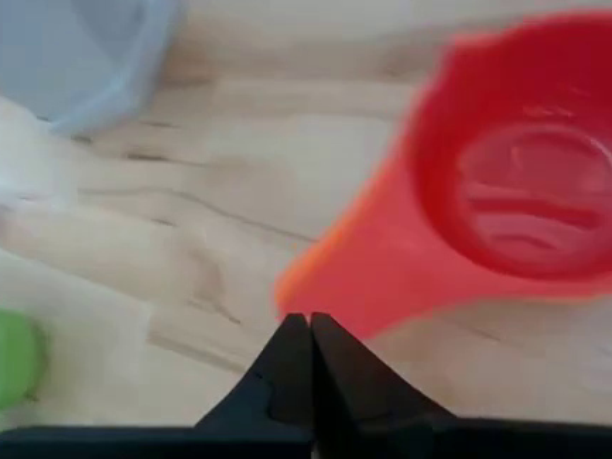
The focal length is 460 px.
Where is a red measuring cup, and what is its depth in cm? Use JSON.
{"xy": [532, 197], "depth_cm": 16.5}
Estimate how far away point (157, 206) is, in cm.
26.4
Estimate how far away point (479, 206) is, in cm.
17.0
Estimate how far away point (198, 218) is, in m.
0.25
